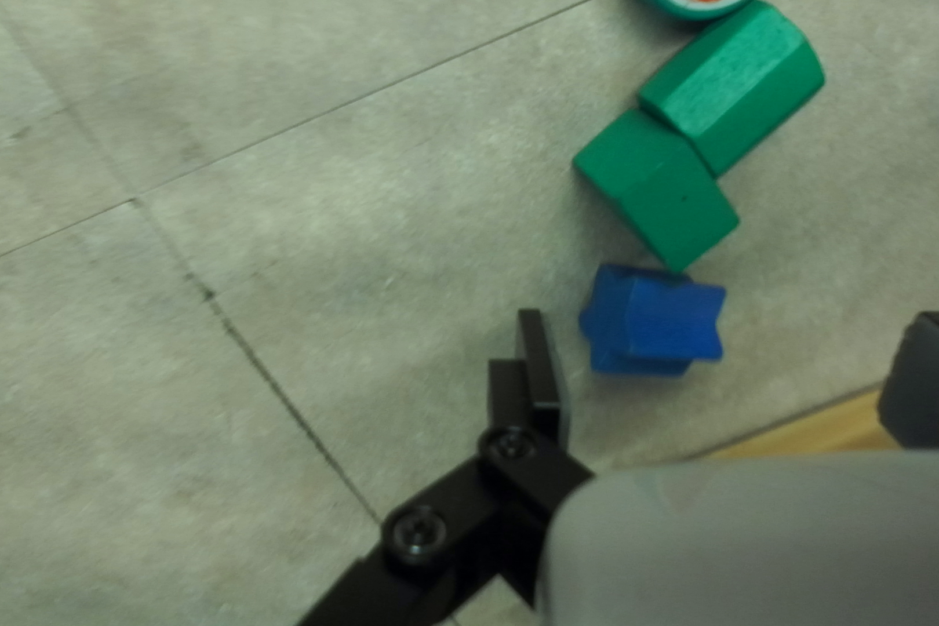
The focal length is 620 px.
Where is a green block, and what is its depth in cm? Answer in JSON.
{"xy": [740, 79], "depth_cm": 17.8}
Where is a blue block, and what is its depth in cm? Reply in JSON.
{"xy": [647, 318], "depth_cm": 22.3}
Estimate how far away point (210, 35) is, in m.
0.171
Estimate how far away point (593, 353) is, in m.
0.243
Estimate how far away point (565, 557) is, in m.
0.073
